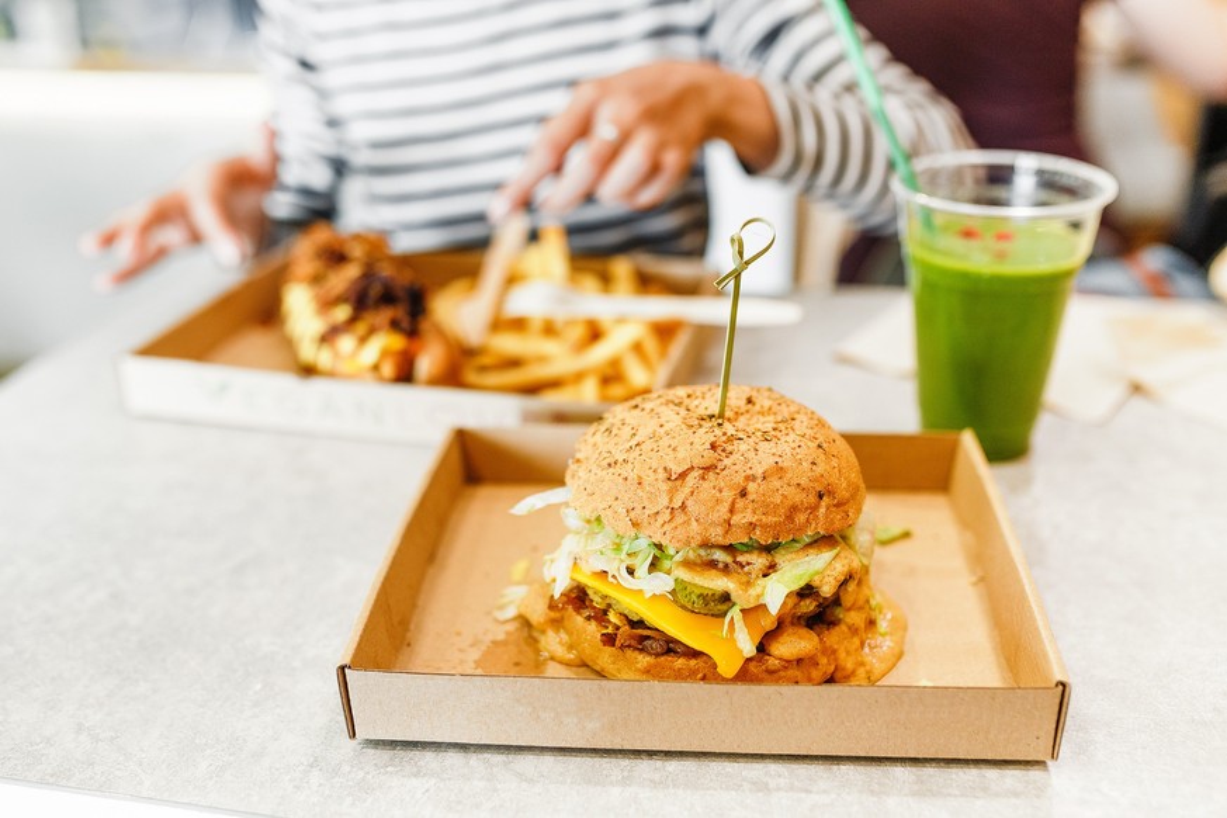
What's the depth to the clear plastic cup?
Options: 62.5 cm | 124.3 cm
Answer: 62.5 cm
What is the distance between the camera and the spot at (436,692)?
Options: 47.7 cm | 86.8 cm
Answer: 47.7 cm
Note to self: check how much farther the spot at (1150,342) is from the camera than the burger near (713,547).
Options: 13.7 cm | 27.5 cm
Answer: 27.5 cm
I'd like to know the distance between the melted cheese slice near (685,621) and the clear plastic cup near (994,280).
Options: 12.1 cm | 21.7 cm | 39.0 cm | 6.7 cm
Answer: 21.7 cm
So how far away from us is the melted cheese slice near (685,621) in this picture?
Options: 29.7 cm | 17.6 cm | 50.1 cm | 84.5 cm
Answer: 50.1 cm
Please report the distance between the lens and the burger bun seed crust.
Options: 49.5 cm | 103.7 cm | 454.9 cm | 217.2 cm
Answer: 49.5 cm
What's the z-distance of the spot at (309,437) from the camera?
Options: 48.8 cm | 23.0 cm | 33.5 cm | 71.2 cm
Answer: 71.2 cm
